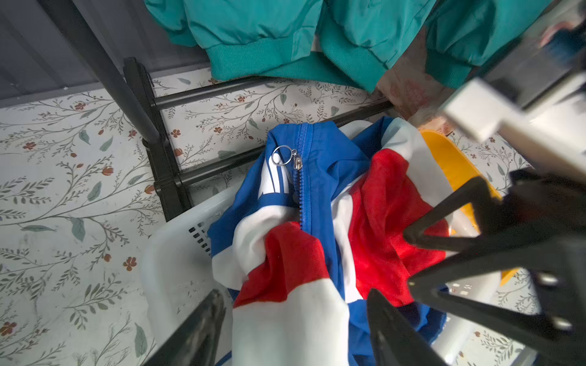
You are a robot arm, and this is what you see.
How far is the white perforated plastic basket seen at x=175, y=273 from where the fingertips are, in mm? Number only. 185
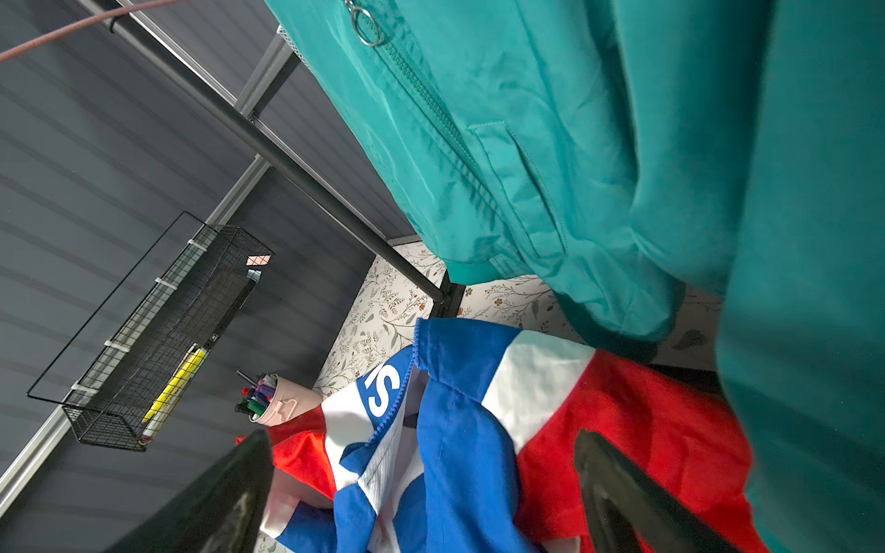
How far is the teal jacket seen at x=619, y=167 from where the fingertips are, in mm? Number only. 127
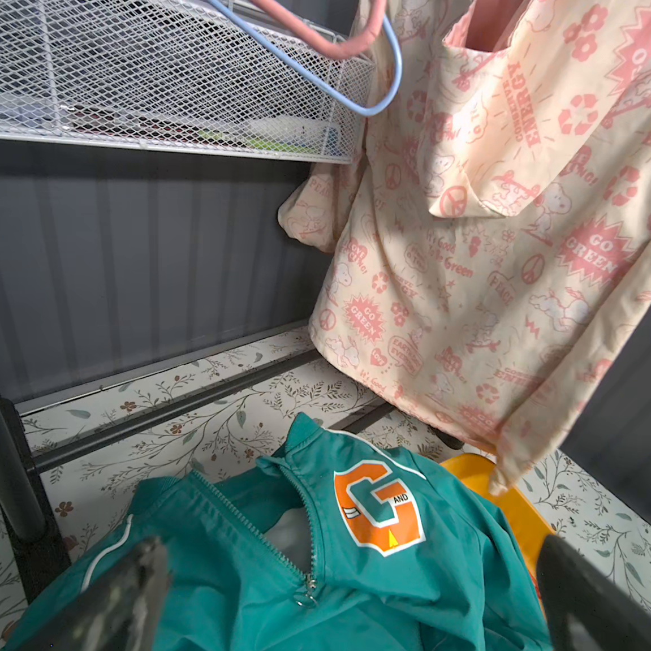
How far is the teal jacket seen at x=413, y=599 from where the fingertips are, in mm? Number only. 245
